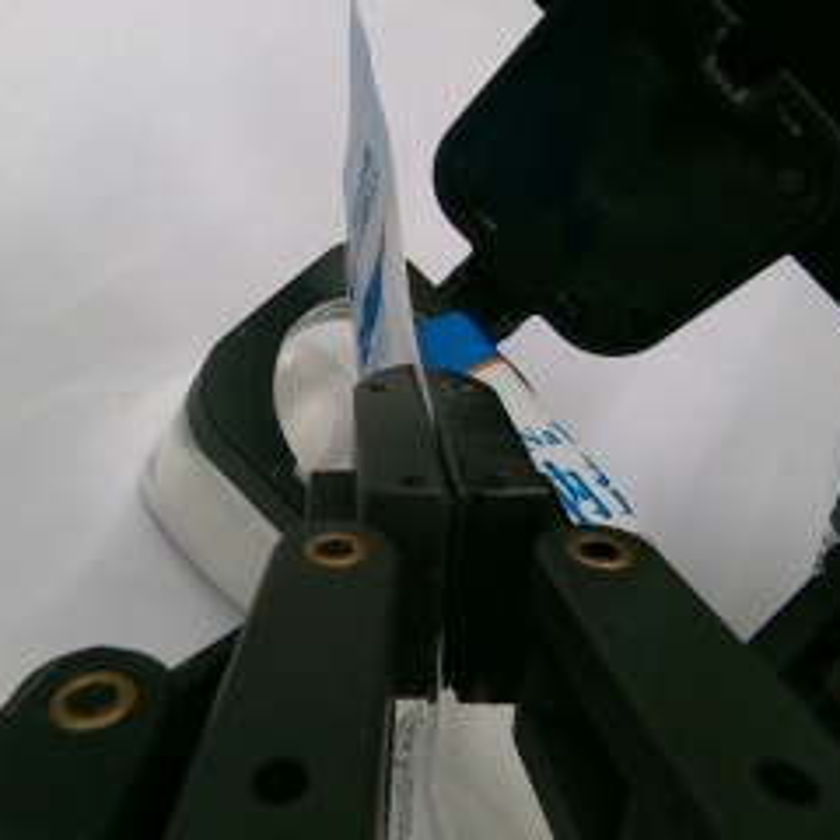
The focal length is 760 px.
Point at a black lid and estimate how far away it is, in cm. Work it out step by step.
Pixel: (645, 159)
Opposite edges: (501, 67), (727, 293)
Apparent size = √((727 − 501)² + (293 − 67)²) = 320 px
Physical size ≈ 7.2 cm
Distance from the camera = focal length × physical size ÷ apparent size = 760 × 7.2 ÷ 320 = 17.1 cm
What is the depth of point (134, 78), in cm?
28.5
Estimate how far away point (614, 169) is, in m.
0.171
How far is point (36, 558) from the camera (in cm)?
21.1
